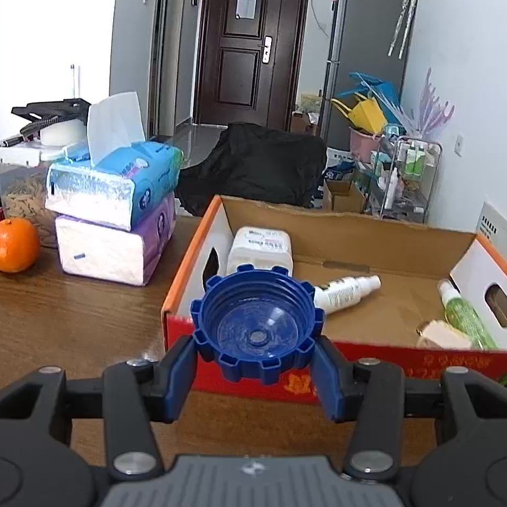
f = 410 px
For a narrow frame that holds only half the photo, right or left, which half should go in so the part of the cardboard box at 412,257 is included?

right

Of the two sideways gaps around the cardboard box at 412,257, is the gap to the left border the smaller one?

no

